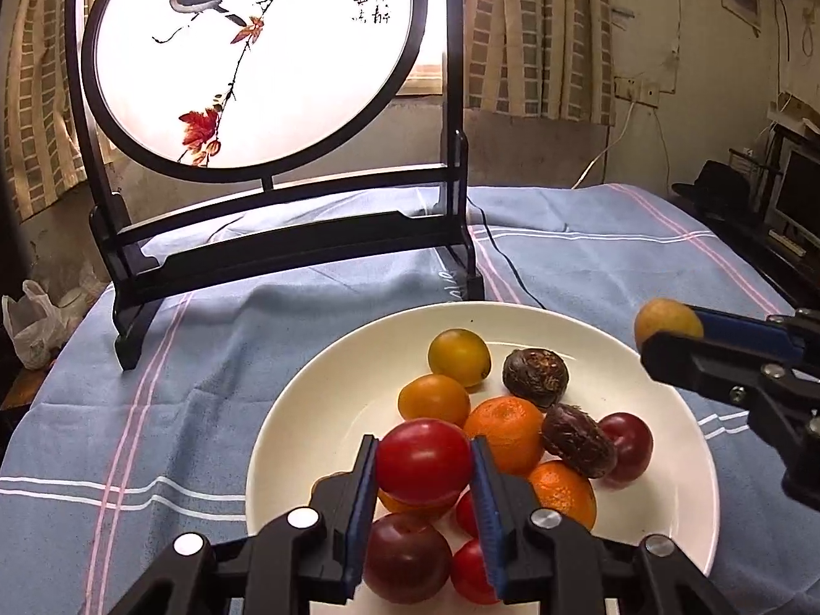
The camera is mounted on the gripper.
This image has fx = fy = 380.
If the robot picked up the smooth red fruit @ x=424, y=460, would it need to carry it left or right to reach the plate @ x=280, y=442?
left
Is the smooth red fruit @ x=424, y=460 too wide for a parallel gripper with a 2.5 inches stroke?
No
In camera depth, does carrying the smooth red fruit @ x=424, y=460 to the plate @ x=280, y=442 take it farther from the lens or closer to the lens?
farther
